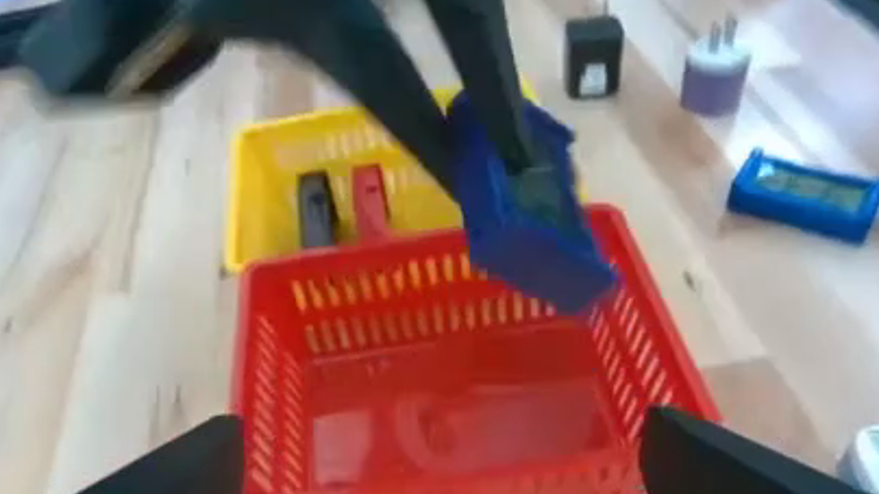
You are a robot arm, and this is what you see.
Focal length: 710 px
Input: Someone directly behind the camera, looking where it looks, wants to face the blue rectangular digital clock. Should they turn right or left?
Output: right
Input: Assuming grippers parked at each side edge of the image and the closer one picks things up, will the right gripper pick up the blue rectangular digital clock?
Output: yes
